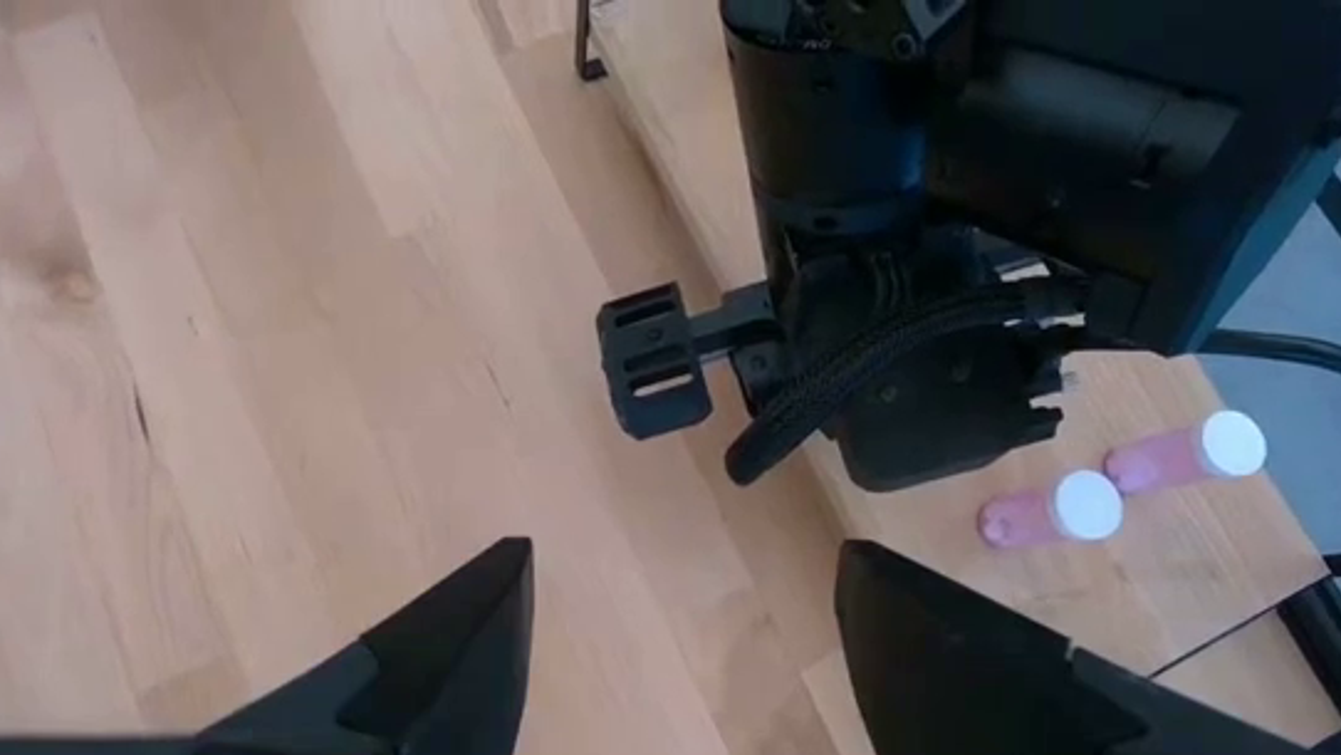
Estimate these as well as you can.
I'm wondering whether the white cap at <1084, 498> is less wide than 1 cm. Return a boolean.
False

